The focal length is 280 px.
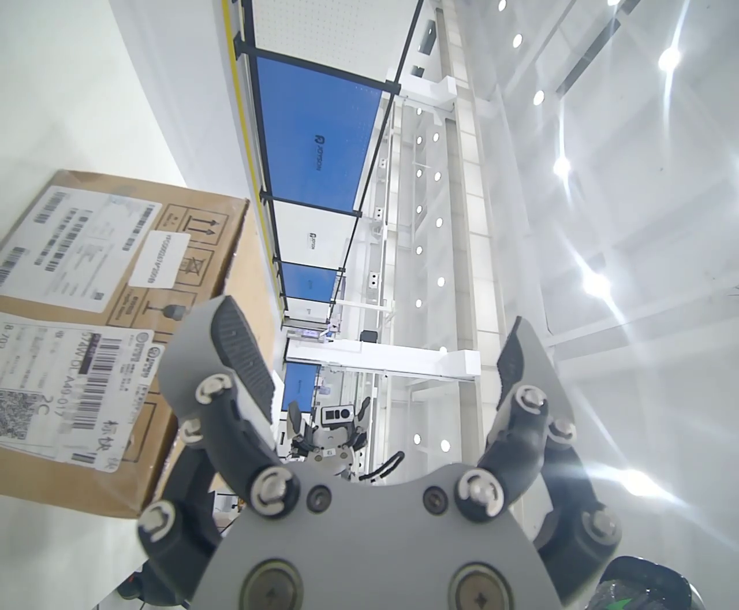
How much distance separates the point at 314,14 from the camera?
5.216 feet

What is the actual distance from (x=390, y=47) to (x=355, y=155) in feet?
2.92

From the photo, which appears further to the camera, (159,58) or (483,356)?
(483,356)

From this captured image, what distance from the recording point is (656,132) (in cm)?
272.0

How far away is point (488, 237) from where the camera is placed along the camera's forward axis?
5408mm

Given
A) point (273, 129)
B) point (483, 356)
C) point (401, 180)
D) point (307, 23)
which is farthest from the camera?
point (401, 180)

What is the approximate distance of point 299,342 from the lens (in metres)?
6.18

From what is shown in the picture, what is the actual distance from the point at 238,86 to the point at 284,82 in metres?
0.33

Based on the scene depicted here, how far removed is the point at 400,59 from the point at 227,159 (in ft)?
4.65

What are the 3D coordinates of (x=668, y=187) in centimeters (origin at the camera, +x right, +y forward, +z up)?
(308.6, 264.3, 124.9)

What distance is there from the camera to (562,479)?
2.69 inches

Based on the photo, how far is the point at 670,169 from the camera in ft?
8.59

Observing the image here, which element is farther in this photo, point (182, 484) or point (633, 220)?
point (633, 220)

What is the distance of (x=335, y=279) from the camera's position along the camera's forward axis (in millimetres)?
4548

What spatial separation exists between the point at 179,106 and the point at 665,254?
430.5 cm

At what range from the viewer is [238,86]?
1908 mm

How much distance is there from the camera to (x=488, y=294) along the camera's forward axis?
5.11 m

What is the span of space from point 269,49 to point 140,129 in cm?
220.7

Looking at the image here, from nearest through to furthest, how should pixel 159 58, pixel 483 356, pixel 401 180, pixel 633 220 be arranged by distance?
pixel 159 58 → pixel 633 220 → pixel 483 356 → pixel 401 180

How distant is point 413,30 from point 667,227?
3.15 meters

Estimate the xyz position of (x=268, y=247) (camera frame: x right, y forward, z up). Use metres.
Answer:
(-1.491, 3.756, 0.794)

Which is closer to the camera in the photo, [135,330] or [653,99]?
[135,330]

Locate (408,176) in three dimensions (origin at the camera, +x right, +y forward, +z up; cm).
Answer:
(86.3, 763.1, 358.4)
